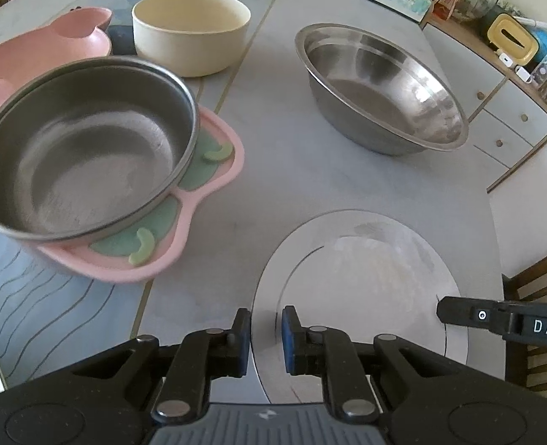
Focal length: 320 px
Prompt: What distance separates the surface at column 72, row 298 from the camera? Use a full sentence.
Response: The scene depth at the surface at column 72, row 298 is 159 mm.

Prompt: Tell me the distance between the camera and the surface at column 417, row 298. Use a full sentence.
Response: The camera is separated from the surface at column 417, row 298 by 197 mm.

Prompt: Estimate depth: the surface at column 280, row 121. Use a full sentence.
Response: The scene depth at the surface at column 280, row 121 is 276 mm.

Prompt: quick check: the surface at column 389, row 359 or the surface at column 342, row 268 closer to cam? Use a full sentence.
Response: Of the two, the surface at column 389, row 359 and the surface at column 342, row 268, the one nearest the camera is the surface at column 389, row 359.

Prompt: How far apart, point to point, are the surface at column 458, row 303 and the surface at column 392, row 282? Use a full sentence.
Response: The distance from the surface at column 458, row 303 to the surface at column 392, row 282 is 50 mm.

Prompt: i need the depth for the surface at column 392, row 282
Use a full sentence.
Response: From the lens, the surface at column 392, row 282 is about 198 mm away.

